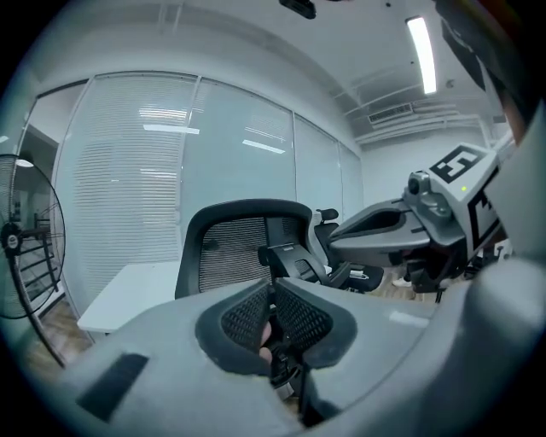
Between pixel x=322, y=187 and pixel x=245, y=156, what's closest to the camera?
Pixel x=245, y=156
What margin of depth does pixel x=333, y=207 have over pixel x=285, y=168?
About 0.51 m
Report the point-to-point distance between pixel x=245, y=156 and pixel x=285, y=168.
About 0.43 m
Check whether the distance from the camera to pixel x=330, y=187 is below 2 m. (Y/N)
Y
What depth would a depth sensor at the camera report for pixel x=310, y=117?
About 1.40 m
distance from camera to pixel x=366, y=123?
About 1.88 m
